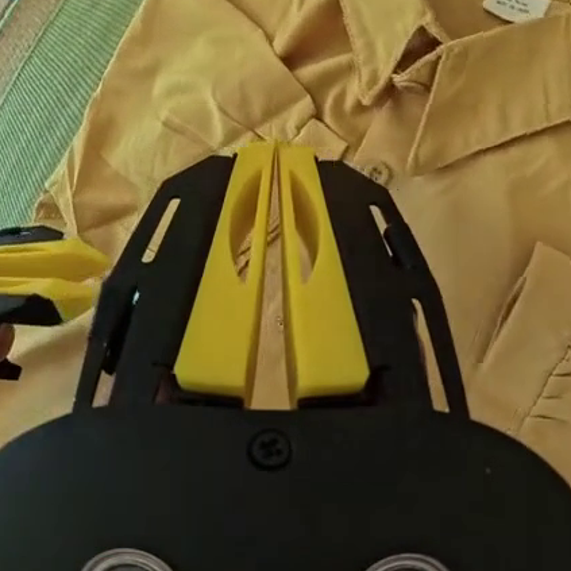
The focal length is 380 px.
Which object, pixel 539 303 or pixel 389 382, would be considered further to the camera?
pixel 539 303

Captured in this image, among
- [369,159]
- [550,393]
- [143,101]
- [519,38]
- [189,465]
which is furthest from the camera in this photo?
[143,101]

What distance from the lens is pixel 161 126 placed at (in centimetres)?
28.7

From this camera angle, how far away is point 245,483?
2.06 inches

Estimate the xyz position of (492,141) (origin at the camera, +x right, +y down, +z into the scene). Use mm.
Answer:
(111, -68, 172)

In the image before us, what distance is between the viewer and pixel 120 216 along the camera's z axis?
0.31 meters

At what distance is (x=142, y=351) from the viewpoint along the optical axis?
69 millimetres

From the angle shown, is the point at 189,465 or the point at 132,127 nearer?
the point at 189,465

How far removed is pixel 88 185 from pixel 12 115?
0.32 m

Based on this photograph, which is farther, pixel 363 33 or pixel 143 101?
pixel 143 101

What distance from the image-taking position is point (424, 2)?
14.9 cm

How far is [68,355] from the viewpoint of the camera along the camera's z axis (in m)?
0.35

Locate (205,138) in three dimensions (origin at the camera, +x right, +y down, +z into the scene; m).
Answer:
(-0.061, -0.108, 0.265)

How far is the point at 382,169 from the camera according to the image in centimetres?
20.7

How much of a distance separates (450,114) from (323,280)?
146mm

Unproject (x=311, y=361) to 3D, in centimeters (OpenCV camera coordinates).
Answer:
(0.5, 1.4, 7.0)

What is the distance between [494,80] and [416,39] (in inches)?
1.89

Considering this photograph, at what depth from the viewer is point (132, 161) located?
30.2 cm

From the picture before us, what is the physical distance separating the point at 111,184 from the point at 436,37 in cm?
29.0

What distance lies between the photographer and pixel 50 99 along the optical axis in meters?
0.41

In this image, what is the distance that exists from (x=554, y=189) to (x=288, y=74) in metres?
0.18

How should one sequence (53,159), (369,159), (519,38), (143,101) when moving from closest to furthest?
1. (519,38)
2. (369,159)
3. (143,101)
4. (53,159)

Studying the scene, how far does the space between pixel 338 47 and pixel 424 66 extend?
7.9 cm
